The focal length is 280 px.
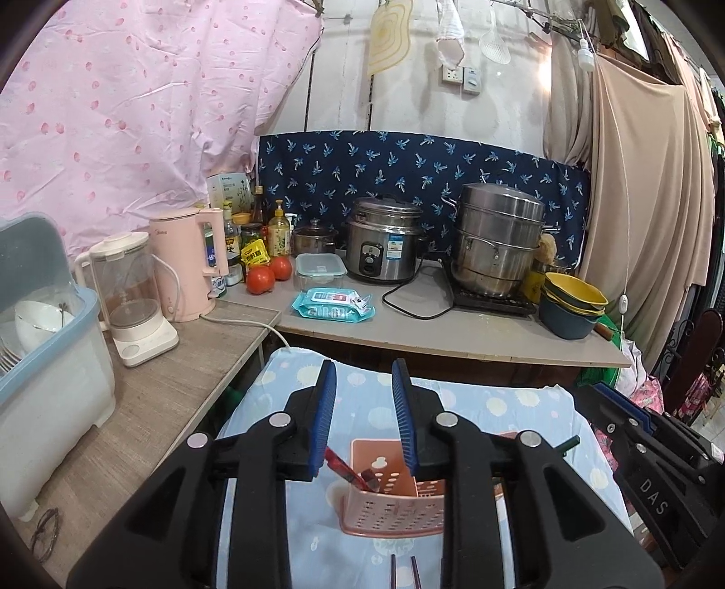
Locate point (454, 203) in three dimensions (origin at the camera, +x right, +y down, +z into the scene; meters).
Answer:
(0.360, -0.356, 1.018)

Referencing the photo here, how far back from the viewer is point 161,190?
591 millimetres

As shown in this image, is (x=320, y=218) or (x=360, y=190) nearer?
(x=360, y=190)

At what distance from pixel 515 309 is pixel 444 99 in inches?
35.81

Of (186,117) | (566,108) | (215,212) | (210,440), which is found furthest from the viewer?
(566,108)

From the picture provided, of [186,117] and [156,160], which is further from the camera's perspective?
[186,117]

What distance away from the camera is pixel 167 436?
0.28m

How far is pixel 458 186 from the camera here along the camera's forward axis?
995 mm

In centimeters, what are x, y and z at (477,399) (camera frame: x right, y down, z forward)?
(22.3, 20.7, 48.6)

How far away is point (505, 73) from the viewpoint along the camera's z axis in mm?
840

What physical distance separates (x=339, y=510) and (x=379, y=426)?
16.7cm

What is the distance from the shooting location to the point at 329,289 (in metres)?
0.74

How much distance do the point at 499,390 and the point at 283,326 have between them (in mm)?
511

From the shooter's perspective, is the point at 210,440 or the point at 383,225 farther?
the point at 383,225

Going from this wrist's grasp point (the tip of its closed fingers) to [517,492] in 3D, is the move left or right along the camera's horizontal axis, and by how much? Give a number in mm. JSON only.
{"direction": "right", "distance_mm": 42}

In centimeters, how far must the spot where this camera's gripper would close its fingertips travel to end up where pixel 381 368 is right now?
56.7

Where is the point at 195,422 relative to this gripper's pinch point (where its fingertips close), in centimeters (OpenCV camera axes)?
(-24.9, 15.7, 19.8)

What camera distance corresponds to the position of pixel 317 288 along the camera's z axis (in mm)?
747

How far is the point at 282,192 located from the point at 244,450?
1223 millimetres

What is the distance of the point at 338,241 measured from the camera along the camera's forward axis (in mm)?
1089

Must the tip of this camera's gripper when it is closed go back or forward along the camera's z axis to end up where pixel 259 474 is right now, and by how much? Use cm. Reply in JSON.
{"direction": "back", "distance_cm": 7.6}

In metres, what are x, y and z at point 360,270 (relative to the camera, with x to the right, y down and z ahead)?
(-0.008, -0.074, 0.886)

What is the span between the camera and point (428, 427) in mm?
77

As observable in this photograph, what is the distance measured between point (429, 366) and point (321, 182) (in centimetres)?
84.4

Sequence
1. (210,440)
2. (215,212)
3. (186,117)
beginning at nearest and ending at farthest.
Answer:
(210,440), (215,212), (186,117)

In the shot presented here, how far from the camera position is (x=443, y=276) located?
1049 millimetres

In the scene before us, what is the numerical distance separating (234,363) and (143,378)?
18.3cm
